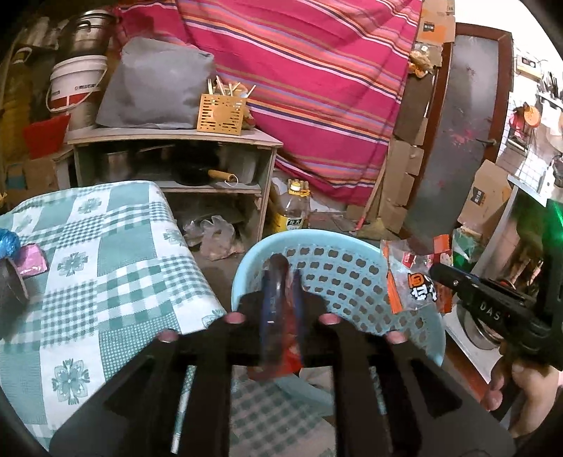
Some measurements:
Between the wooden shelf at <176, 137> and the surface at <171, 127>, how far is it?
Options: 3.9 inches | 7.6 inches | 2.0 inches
3.9 inches

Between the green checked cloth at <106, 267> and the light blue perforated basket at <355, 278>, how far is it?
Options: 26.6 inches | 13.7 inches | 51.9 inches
13.7 inches

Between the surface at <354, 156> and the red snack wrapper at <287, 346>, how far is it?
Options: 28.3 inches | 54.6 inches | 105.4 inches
54.6 inches

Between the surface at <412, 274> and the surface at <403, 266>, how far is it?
0.6 inches.

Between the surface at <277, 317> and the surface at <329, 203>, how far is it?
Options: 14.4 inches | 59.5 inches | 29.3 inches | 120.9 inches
59.5 inches

